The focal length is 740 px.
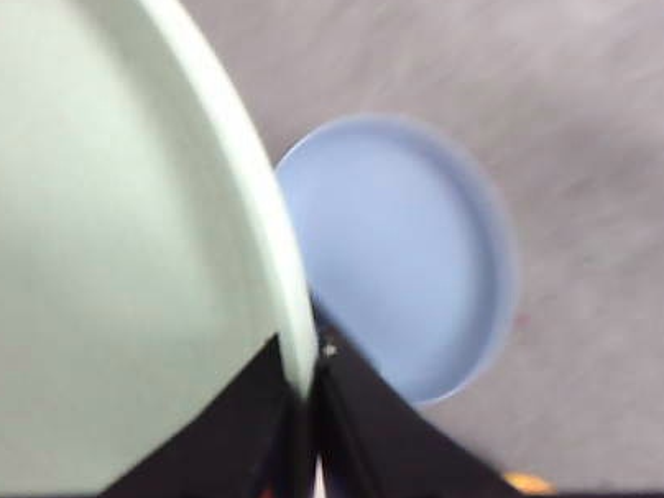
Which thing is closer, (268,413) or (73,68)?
(268,413)

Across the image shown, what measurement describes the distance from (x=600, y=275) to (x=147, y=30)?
598mm

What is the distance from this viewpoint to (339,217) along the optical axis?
52.6 cm

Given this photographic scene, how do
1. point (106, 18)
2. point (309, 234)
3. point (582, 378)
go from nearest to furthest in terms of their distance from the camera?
point (106, 18) < point (309, 234) < point (582, 378)

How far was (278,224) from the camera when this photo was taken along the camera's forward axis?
0.111 metres

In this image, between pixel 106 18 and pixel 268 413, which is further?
pixel 106 18

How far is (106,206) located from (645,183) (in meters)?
0.657

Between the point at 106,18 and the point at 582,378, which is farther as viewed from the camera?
the point at 582,378

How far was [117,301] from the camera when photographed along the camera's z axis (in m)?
0.160

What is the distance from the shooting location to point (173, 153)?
0.476 ft

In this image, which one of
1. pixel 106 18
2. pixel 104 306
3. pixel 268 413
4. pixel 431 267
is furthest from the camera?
pixel 431 267

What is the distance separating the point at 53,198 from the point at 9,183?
0.51 inches

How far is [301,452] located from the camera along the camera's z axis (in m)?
0.118

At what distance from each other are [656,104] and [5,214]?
73.6 centimetres

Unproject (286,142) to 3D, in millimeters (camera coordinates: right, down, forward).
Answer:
(-41, -97, 671)

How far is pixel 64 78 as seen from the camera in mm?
150

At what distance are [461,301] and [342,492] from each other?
400 millimetres

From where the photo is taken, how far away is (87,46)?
0.146m

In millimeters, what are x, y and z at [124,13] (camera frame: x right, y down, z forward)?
(-39, -45, 138)

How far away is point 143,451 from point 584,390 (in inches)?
19.65

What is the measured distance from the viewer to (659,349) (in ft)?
2.063

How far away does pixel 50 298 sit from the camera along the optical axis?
0.168m

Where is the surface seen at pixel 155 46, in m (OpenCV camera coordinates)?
(-0.030, -0.034, 0.122)
